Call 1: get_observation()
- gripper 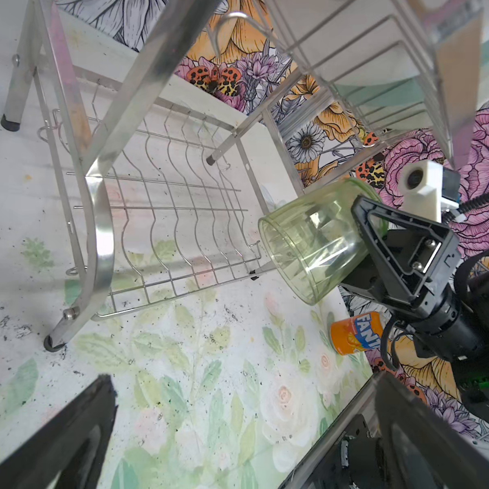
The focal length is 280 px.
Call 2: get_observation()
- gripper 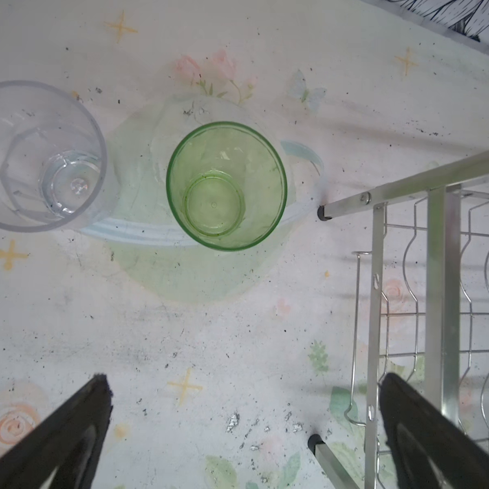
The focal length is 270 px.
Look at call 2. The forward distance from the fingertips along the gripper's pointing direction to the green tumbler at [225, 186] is 8.1 in.
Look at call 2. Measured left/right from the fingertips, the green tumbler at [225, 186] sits 0.7 in to the left.
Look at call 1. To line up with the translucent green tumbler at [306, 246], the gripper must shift right.
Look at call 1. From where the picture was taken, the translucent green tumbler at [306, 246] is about 8.8 in away.
